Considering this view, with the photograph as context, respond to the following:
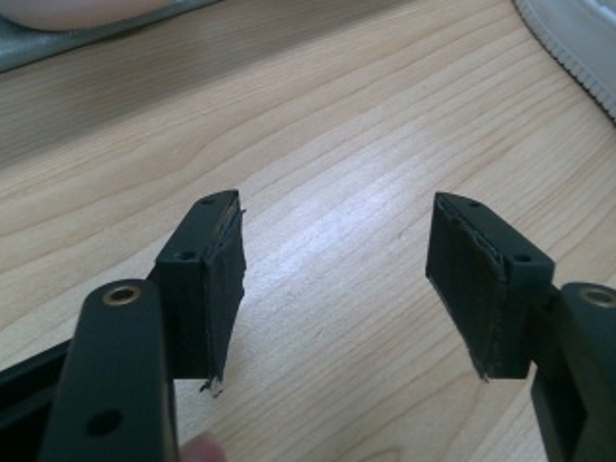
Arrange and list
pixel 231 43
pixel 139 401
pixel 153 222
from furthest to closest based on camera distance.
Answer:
pixel 231 43 > pixel 153 222 > pixel 139 401

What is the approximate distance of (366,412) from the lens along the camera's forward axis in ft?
0.422

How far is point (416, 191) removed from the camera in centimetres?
17.1

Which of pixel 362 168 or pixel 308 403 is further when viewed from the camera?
pixel 362 168

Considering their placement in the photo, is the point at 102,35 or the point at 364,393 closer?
the point at 364,393

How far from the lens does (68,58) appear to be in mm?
173

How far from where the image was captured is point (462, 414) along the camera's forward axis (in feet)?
0.436

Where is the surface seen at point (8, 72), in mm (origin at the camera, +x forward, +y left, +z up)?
(165, 120, 64)

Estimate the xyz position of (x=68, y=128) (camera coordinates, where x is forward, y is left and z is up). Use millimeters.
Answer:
(158, 91, 39)

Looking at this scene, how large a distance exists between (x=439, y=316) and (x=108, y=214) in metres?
0.121

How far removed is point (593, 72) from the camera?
0.689ft

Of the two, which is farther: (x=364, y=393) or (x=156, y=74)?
(x=156, y=74)

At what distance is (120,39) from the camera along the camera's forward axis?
0.182 metres

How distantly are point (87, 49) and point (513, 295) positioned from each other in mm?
190

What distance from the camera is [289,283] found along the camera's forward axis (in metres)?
0.144

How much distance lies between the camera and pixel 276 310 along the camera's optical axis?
0.456 feet

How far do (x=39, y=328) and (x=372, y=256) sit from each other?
11.0 centimetres

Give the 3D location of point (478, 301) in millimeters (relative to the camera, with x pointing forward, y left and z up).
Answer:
(79, -32, -13)

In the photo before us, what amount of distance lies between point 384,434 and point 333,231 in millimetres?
70

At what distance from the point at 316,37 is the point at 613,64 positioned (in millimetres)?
145

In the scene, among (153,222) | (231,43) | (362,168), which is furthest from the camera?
(231,43)

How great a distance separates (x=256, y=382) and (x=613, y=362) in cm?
9.8

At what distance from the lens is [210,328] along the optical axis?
0.070 m
